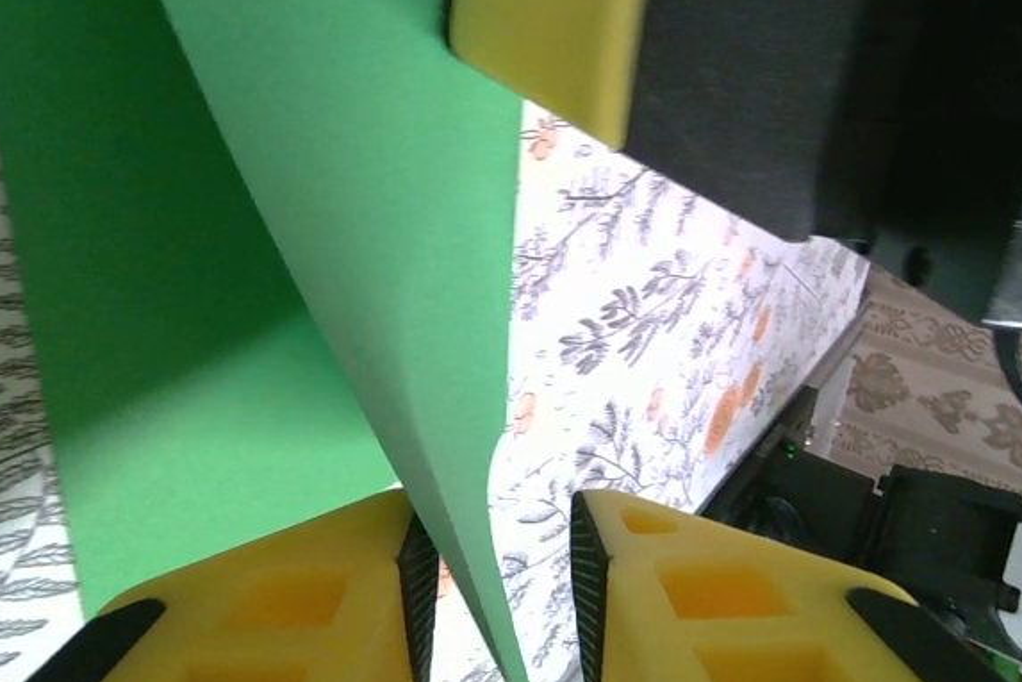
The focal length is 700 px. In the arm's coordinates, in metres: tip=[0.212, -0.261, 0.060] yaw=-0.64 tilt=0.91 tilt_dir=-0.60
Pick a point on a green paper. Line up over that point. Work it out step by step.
Green paper: at (209, 425)
Going straight down, the gripper lands at: (283, 396)
Offset right in the picture ≈ -0.014 m
Offset up in the picture ≈ 0.002 m
Picture right, in the arm's axes = (cos(yaw), sin(yaw)) = (cos(-0.64), sin(-0.64)) = (0.802, -0.597)
Picture up, in the arm's axes = (-sin(yaw), cos(yaw)) = (0.597, 0.802)
Move = offset right * picture right + offset up * picture up = -0.014 * (0.802, -0.597) + 0.002 * (0.597, 0.802) = (-0.010, 0.010) m
New position = tip + move = (0.212, -0.261) + (-0.010, 0.010) = (0.202, -0.251) m
Length of the move = sqrt((-0.010)^2 + 0.010^2) = 0.014 m
Lined up already (within 0.02 m)? 0.014 < 0.02, so yes
